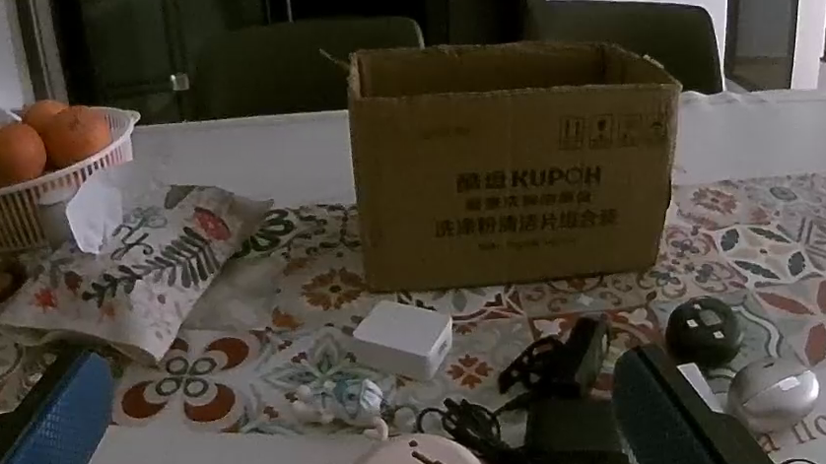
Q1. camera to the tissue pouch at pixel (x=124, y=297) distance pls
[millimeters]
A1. The tissue pouch at pixel (x=124, y=297) sits about 376 mm away.

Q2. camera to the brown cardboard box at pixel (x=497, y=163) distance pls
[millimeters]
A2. The brown cardboard box at pixel (x=497, y=163) sits about 398 mm away.

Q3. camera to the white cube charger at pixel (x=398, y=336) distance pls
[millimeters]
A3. The white cube charger at pixel (x=398, y=336) sits about 371 mm away.

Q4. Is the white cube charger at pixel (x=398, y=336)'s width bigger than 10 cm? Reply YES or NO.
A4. NO

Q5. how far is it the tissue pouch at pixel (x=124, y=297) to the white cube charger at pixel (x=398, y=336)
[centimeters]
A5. About 18.2 cm.

